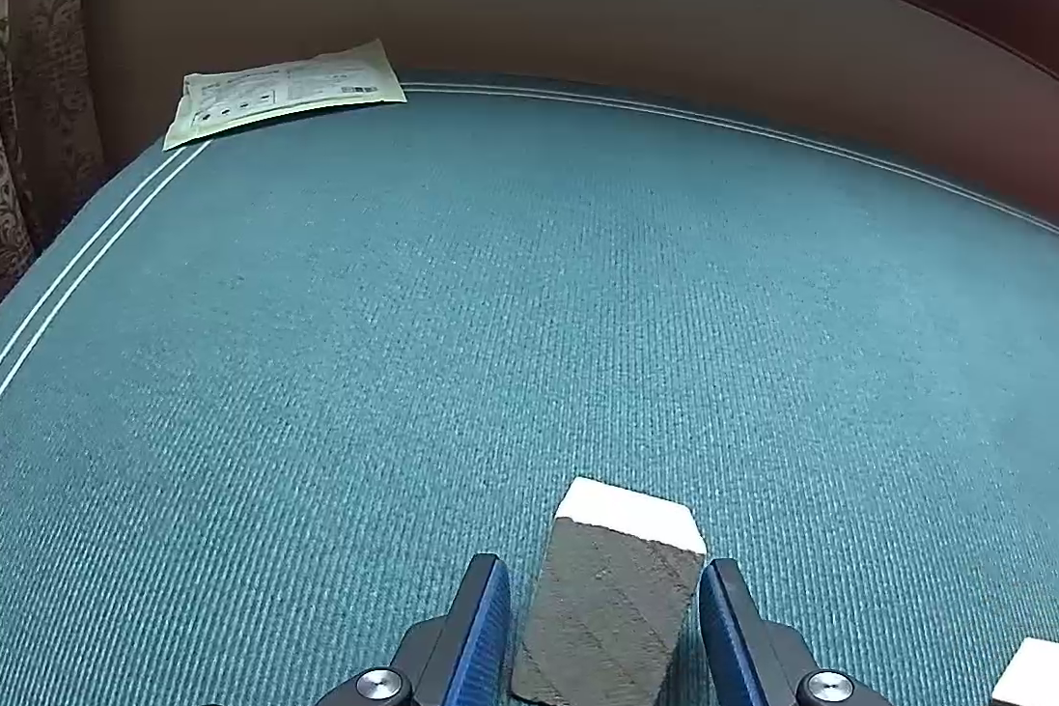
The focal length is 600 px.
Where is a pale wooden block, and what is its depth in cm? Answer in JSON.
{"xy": [623, 553], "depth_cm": 11.1}
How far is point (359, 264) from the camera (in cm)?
19.6
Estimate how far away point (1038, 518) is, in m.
0.17
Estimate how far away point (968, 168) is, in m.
0.41
